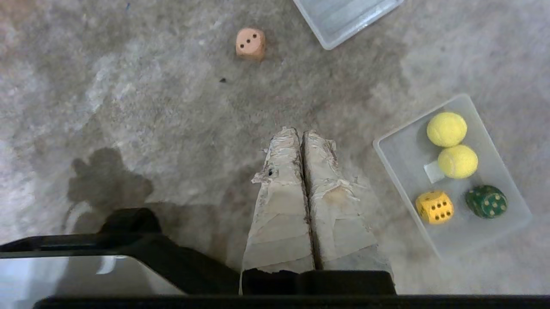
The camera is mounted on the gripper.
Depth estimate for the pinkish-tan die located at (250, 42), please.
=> 519 millimeters
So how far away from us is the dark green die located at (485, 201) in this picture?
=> 514 millimeters
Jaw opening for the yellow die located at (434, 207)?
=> 63 millimeters
